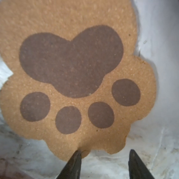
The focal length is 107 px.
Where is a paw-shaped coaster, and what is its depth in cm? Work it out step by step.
Position in the image: (70, 66)
Endpoints: (6, 82), (152, 71)
Size in pixels = √((152 - 6)² + (82 - 71)²) = 146 px
Real size ≈ 10.5 cm
Distance = focal length · real size / size in pixels = 107 · 10.5 / 146 = 7.7 cm
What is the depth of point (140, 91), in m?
0.084
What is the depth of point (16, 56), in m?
0.069
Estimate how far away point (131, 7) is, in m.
0.070
